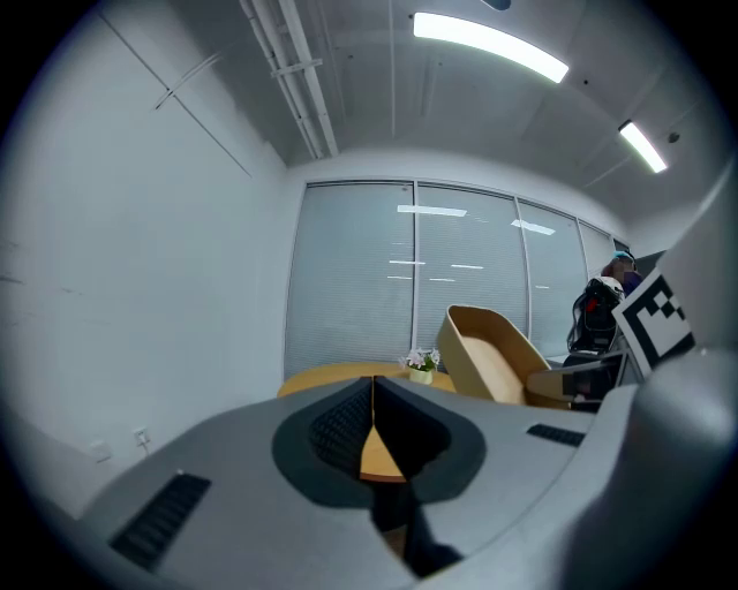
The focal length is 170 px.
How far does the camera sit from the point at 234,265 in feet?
3.363

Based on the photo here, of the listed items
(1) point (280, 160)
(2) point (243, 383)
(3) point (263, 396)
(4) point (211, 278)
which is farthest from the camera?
(1) point (280, 160)

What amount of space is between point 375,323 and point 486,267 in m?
1.060

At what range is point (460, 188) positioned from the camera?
1.393 metres

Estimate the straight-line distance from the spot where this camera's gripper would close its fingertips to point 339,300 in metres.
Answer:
1.294

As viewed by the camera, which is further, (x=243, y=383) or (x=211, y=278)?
(x=243, y=383)

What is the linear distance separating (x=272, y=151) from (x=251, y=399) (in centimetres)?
217.8

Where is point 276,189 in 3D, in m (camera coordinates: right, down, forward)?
(-0.886, -1.002, 1.374)

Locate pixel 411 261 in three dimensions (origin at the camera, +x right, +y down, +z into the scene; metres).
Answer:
(0.331, -0.282, 1.375)

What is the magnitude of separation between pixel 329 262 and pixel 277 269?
1.523 feet

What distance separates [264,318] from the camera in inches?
52.57

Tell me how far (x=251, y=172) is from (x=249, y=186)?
0.127m

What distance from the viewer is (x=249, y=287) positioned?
118.0 centimetres

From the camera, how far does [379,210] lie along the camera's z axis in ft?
4.676

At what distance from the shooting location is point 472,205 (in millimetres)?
1383

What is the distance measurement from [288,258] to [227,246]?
513mm

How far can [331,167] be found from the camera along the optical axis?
1.464 m

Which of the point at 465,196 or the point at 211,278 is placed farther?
the point at 465,196

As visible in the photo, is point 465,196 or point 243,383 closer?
point 243,383

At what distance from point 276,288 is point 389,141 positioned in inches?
73.23

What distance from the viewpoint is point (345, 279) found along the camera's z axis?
1.390 meters

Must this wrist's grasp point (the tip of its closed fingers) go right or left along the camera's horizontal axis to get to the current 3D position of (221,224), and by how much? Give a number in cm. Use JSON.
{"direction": "left", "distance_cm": 96.8}

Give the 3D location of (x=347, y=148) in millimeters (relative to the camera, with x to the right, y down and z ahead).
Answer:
(-234, -1535, 1478)

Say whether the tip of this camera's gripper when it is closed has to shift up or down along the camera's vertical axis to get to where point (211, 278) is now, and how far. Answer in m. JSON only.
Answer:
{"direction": "up", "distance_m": 0.160}

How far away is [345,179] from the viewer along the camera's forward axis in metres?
1.434

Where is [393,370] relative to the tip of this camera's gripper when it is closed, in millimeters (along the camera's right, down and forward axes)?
(147, 442, 980)

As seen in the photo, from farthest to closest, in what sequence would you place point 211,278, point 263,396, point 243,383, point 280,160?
point 280,160 > point 263,396 > point 243,383 > point 211,278
